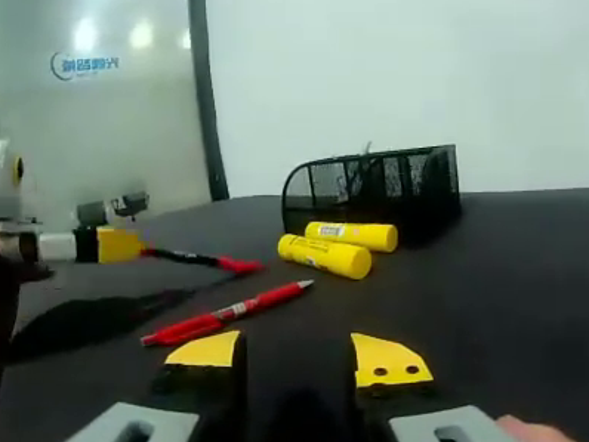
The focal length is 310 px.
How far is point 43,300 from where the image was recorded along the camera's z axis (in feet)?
0.913

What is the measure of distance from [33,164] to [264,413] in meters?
0.979

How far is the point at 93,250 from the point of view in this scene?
207mm

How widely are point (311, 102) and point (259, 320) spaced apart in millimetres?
645

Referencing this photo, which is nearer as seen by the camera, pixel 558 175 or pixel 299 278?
pixel 299 278

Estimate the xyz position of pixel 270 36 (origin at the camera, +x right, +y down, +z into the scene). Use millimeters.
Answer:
(-73, -527, 782)

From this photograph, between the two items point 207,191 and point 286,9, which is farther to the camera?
point 207,191

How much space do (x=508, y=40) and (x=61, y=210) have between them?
1186 mm

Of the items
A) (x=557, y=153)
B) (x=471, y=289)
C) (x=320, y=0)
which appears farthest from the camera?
(x=320, y=0)

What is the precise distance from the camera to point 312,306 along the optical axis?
9.16 inches

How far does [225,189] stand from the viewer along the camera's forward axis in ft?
3.683

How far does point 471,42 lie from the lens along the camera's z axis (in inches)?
17.04

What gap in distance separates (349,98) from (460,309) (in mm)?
590

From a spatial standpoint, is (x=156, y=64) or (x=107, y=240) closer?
(x=107, y=240)

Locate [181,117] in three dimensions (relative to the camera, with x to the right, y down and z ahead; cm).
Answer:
(-40.5, -36.1, 101.7)

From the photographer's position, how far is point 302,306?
0.235 metres

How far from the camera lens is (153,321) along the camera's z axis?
23.5cm

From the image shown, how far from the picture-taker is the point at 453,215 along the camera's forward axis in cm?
39.9

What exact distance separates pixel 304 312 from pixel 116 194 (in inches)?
34.95

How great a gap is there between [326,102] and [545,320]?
26.78 inches

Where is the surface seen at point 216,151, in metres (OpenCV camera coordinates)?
(-0.283, -0.249, 1.093)

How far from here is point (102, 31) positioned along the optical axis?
76.5 centimetres

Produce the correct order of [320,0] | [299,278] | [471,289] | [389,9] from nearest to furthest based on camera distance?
[471,289]
[299,278]
[389,9]
[320,0]
